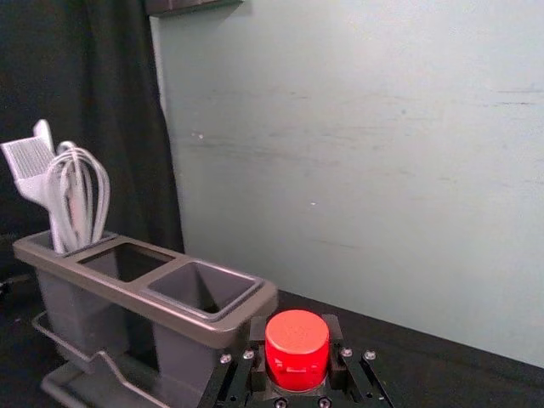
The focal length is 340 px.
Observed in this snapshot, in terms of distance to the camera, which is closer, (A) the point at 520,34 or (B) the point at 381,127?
(A) the point at 520,34

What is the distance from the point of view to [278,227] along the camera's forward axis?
827mm

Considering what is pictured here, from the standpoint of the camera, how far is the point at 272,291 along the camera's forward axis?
0.215 metres

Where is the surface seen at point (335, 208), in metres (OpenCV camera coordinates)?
(0.141, 0.009, 0.739)

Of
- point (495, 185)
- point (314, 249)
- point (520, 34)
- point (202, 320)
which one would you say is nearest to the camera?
point (202, 320)

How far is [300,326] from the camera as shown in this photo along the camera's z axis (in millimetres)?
136

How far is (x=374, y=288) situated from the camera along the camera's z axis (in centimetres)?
74.7

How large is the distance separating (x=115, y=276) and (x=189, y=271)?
0.072 metres

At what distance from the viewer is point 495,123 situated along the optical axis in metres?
0.549

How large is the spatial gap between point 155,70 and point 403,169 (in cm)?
64.3

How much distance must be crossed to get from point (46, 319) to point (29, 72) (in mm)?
609

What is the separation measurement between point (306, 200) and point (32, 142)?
1.868ft

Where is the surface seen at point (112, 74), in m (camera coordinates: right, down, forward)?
(-0.377, -0.310, 0.789)

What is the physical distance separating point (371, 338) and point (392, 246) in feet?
1.093

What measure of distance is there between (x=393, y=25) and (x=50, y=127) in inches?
29.15

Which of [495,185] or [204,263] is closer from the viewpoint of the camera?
[204,263]

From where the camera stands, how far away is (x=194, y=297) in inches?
9.92

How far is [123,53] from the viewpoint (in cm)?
79.0

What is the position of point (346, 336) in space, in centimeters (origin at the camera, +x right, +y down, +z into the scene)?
(9.2, 16.1, 40.9)

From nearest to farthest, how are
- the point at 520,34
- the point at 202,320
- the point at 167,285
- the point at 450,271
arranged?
the point at 202,320
the point at 167,285
the point at 520,34
the point at 450,271

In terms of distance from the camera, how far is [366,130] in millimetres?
658

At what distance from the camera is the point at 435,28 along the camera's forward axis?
552 millimetres

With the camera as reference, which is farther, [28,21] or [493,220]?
[28,21]
